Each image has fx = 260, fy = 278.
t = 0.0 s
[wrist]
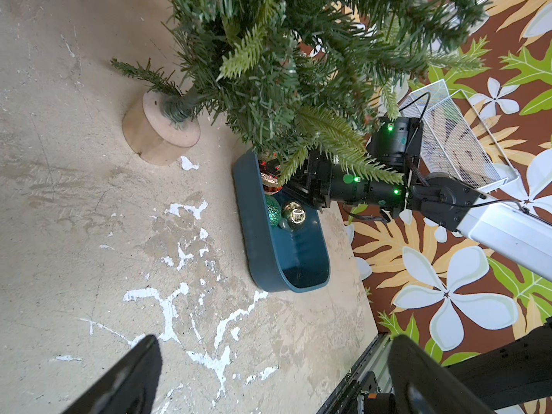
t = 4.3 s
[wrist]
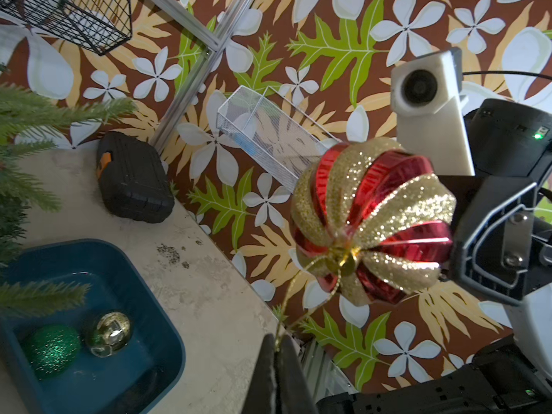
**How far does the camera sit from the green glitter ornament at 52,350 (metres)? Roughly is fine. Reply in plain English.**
The picture puts the green glitter ornament at 52,350 at a depth of 0.29 m.

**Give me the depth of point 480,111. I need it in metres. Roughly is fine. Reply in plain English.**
The z-distance from the camera to point 480,111 is 0.23 m.

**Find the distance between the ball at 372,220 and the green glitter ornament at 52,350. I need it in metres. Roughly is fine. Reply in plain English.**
A straight line from the ball at 372,220 to the green glitter ornament at 52,350 would be 0.38 m long.

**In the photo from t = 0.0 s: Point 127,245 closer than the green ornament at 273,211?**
yes

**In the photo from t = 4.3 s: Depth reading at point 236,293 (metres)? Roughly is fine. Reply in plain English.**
The estimated depth of point 236,293 from the camera is 0.66 m.

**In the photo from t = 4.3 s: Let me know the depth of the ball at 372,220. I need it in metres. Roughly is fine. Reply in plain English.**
The z-distance from the camera to the ball at 372,220 is 0.10 m.

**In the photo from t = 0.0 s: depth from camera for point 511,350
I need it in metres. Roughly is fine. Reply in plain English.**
Along the camera's viewing axis, point 511,350 is 0.37 m out.

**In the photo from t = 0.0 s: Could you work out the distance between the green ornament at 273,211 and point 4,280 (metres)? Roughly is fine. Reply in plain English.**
The distance from the green ornament at 273,211 to point 4,280 is 0.29 m.

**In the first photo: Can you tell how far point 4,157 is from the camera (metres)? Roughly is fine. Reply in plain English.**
The camera is separated from point 4,157 by 0.21 m.

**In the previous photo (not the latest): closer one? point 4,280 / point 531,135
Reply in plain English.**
Between point 4,280 and point 531,135, the lens is nearest to point 4,280.

